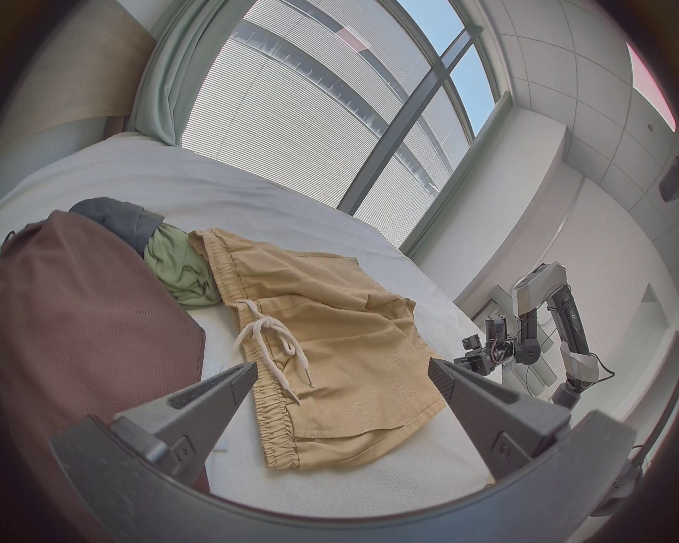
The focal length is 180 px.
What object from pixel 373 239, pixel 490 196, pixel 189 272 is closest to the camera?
pixel 189 272

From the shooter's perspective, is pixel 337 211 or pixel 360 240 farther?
pixel 337 211

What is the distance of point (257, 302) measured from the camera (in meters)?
0.204

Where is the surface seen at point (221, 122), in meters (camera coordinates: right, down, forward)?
(-0.647, -0.820, 0.708)

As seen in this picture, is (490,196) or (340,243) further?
(490,196)

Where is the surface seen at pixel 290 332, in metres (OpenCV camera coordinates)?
(-0.062, 0.077, 0.222)

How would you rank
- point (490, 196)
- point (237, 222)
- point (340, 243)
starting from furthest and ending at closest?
point (490, 196), point (340, 243), point (237, 222)

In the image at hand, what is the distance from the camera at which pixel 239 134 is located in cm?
81.4

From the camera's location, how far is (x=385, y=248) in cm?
114.9

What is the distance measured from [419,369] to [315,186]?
4.496 ft

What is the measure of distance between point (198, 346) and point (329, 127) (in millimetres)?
1404

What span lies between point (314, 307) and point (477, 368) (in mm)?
382

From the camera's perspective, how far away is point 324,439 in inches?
5.52

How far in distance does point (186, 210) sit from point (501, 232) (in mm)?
2354

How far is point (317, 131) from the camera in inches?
40.70

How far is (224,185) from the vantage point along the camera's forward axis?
520 mm

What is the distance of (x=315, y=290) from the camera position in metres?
0.245

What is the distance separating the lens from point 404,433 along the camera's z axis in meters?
0.183

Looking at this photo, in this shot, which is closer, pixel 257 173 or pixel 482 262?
pixel 257 173

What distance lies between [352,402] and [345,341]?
8.8 centimetres

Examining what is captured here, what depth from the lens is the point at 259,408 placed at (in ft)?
0.451

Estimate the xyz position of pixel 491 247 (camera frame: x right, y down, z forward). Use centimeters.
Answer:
(160.1, -26.1, 157.3)

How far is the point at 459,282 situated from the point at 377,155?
154.8 centimetres
